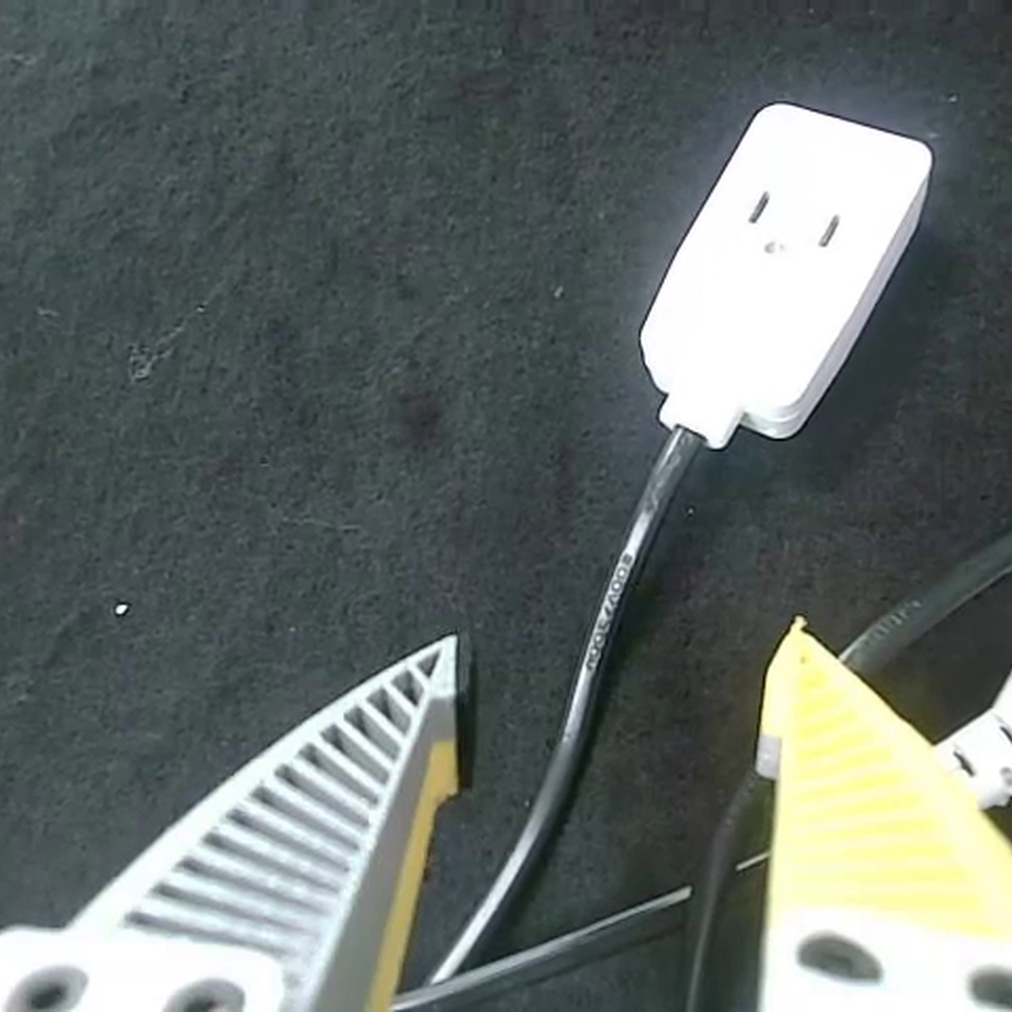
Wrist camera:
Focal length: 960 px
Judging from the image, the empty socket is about 5.5 cm long.
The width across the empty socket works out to 3.1 cm.
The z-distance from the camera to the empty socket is 15.0 cm.
